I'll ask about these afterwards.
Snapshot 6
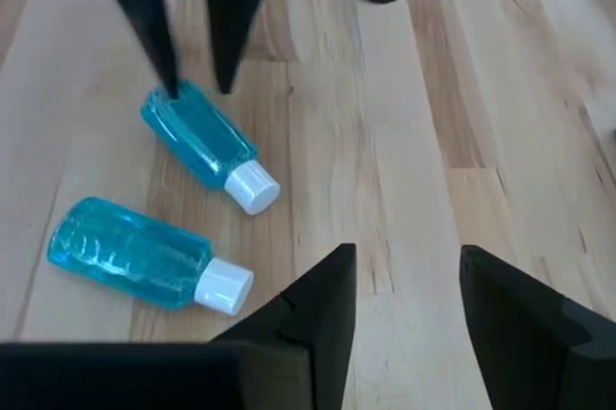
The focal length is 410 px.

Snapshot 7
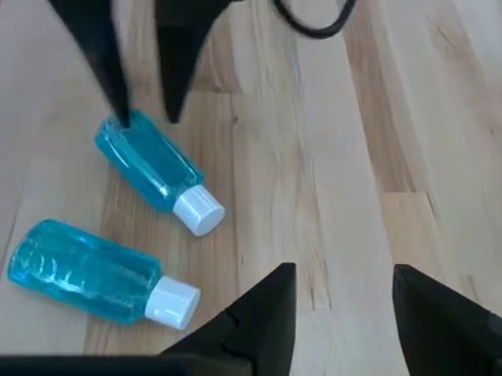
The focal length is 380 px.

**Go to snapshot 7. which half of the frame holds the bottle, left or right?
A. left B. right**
A. left

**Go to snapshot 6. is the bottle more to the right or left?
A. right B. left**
B. left

